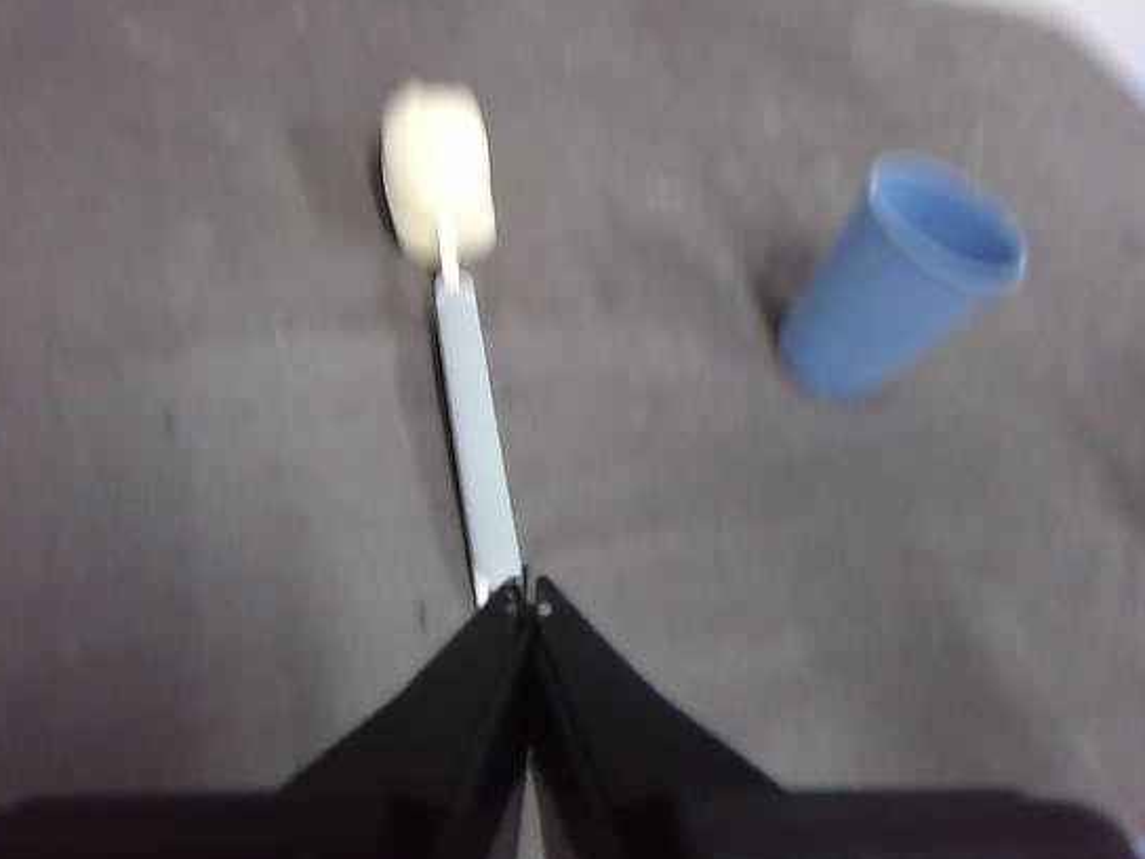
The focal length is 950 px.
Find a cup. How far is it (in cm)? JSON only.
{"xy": [895, 278], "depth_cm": 44.4}
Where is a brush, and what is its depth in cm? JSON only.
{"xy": [472, 417], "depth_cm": 39.5}
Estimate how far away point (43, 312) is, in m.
0.37
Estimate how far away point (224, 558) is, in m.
0.34
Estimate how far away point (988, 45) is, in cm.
89.5
